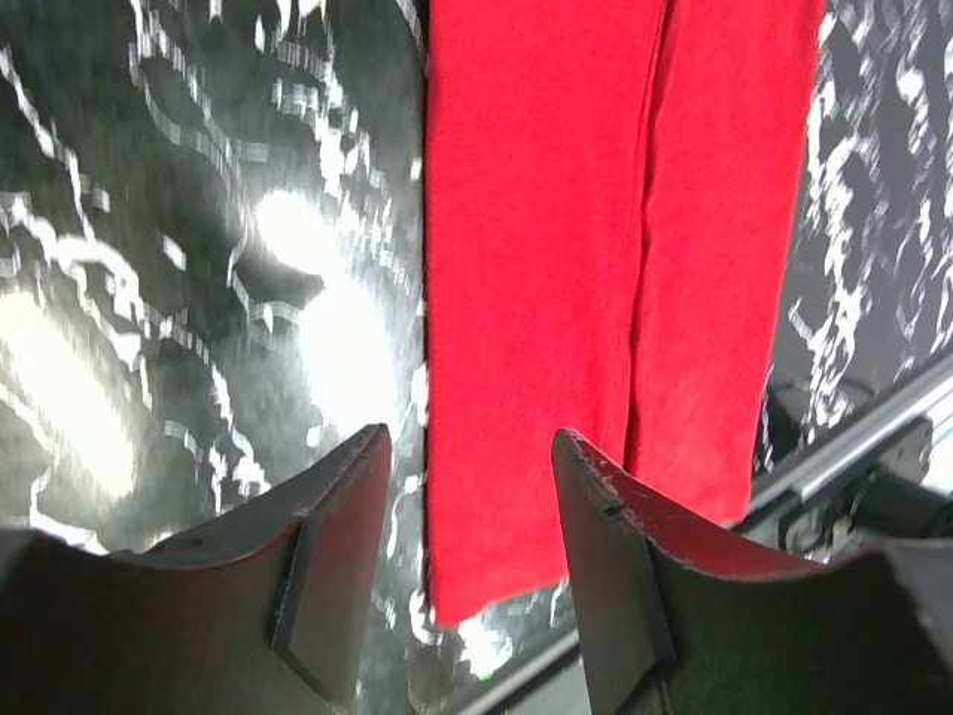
In the left-right direction, how far is the red cloth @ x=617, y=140 from the fingers?
=> 6.9 cm to the right
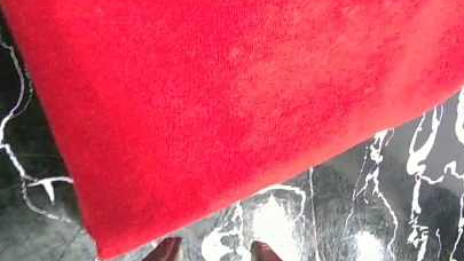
In the left-right direction, how far is the red cloth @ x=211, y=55 from the fingers?
=> 0.2 cm to the left
